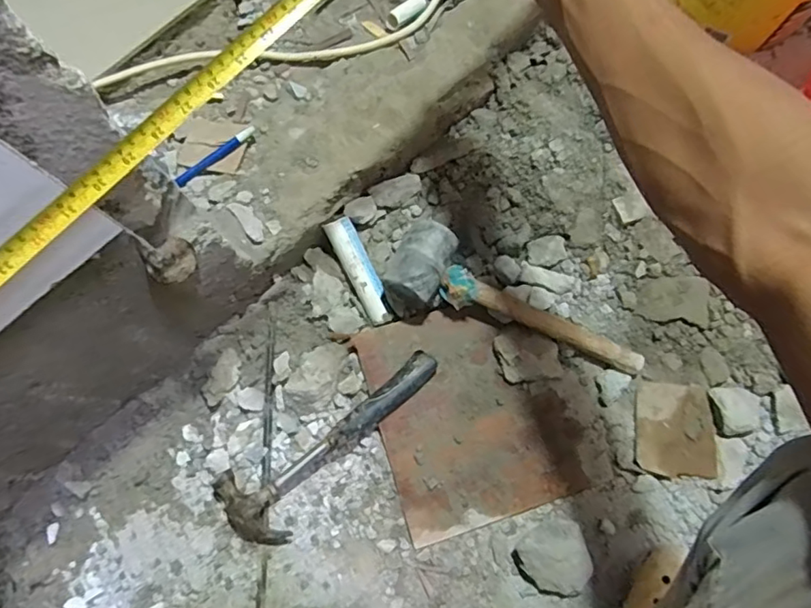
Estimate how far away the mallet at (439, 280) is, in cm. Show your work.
Opposite edges: (411, 226), (637, 374)
True span parallel to the image plane ≈ 30.0 cm
Span in the image = sqrt((637 - 411)^2 + (374 - 226)^2) = 270 px
Focal length ≈ 540 px
Depth = focal length * true span / span in the image = 540 * 30.0 / 270 = 60.0 cm
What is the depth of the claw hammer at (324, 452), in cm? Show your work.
Opposite edges: (217, 499), (437, 361)
True span parallel to the image plane ≈ 28.0 cm
Span in the image = sqrt((437 - 217)^2 + (499 - 361)^2) = 260 px
Depth = focal length * true span / span in the image = 540 * 28.0 / 260 = 58.2 cm
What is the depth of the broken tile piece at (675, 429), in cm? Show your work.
Opposite edges: (669, 383), (670, 478)
True span parallel to the image plane ≈ 10.7 cm
Span in the image = sqrt((670 - 669)^2 + (478 - 383)^2) = 95 px
Depth = focal length * true span / span in the image = 540 * 10.7 / 95 = 60.8 cm
